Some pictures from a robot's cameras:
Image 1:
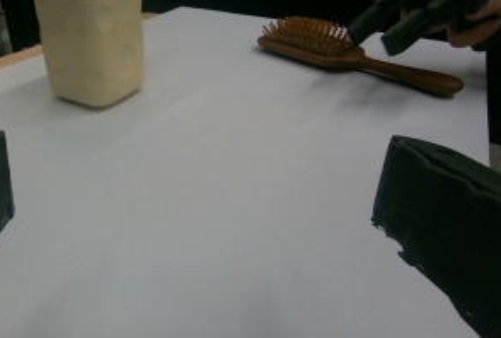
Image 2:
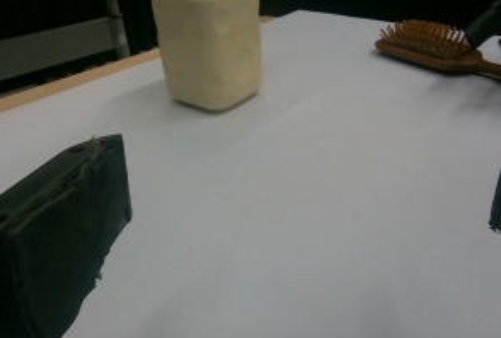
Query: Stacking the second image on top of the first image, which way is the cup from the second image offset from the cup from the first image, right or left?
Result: Right
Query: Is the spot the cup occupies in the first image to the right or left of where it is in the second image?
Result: Left
